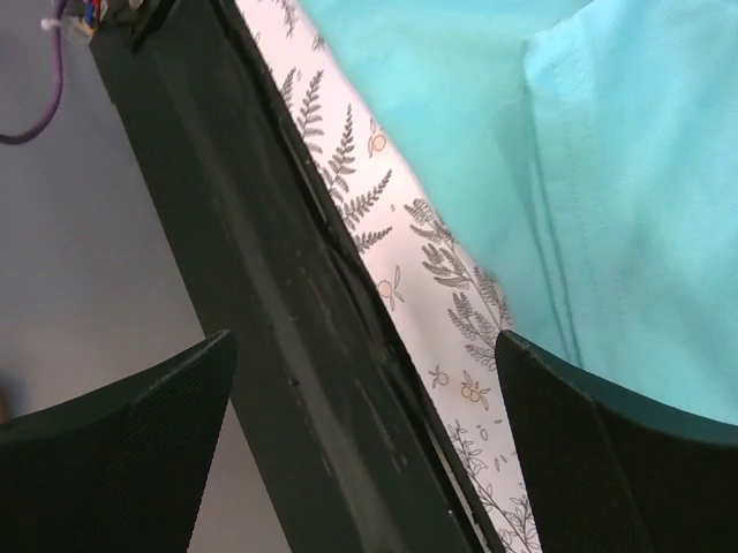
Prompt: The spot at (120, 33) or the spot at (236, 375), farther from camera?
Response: My answer is the spot at (120, 33).

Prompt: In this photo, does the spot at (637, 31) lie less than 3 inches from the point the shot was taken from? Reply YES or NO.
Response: NO

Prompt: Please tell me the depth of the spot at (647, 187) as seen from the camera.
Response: Its depth is about 6.2 inches.

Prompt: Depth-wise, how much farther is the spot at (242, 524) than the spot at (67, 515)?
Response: 9.2 inches behind.

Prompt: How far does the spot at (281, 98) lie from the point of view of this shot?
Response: Depth: 10.3 inches.

